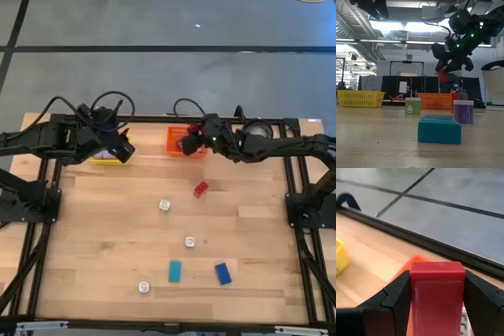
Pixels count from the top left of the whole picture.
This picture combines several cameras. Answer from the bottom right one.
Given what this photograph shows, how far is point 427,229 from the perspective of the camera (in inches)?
63.26

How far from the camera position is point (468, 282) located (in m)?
0.087

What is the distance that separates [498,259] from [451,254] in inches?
44.62

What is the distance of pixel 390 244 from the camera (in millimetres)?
347

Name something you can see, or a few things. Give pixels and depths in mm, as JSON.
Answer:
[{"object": "red block", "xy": [437, 293], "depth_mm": 93}]

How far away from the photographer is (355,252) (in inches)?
13.81

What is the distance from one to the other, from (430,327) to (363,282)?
22.7cm

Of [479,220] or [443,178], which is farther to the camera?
[443,178]

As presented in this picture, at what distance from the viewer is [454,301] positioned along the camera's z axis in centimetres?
9.4

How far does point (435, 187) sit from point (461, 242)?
43.14 inches

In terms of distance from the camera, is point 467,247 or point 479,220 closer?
point 467,247

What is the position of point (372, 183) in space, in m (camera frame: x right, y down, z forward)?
(-0.785, -1.147, 2.536)

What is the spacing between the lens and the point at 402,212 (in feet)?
6.152

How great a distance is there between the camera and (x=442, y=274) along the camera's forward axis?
0.089m

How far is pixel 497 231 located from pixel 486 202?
1.577 ft

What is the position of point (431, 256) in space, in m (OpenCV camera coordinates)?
(0.023, 0.008, 0.307)

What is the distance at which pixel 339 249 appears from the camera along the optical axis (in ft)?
0.932

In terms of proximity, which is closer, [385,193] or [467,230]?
[467,230]
